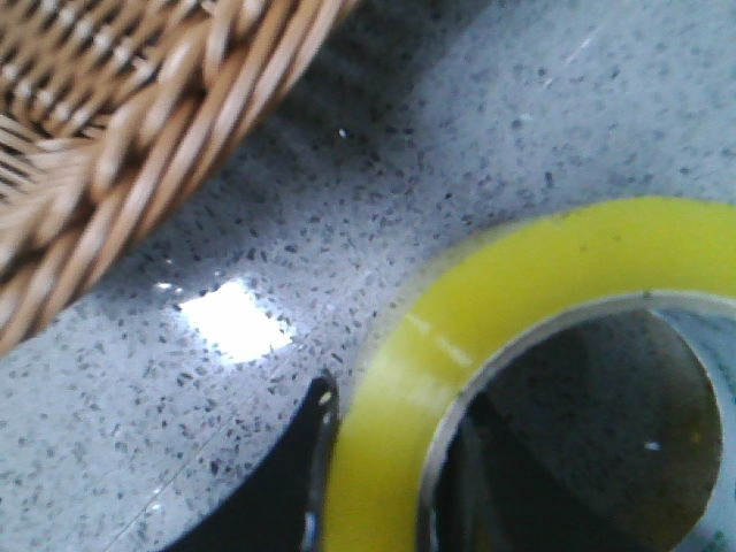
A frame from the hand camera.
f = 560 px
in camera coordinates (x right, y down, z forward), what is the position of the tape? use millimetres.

42, -3, 88

